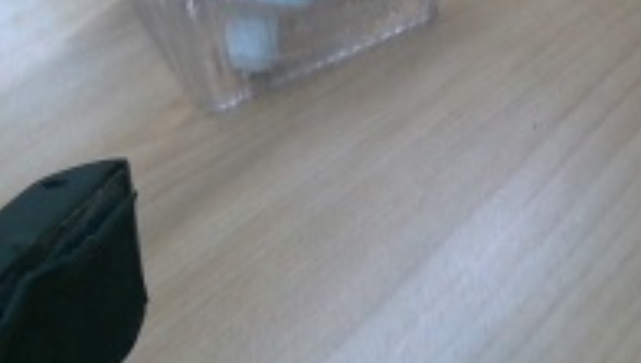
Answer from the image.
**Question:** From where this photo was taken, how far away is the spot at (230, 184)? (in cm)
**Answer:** 22.9

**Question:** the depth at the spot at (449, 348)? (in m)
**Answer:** 0.191

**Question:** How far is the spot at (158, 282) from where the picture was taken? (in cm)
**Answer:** 21.0

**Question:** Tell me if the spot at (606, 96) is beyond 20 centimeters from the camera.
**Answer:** Yes

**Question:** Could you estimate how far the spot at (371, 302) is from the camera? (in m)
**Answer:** 0.201

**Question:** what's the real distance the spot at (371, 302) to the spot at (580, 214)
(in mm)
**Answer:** 71

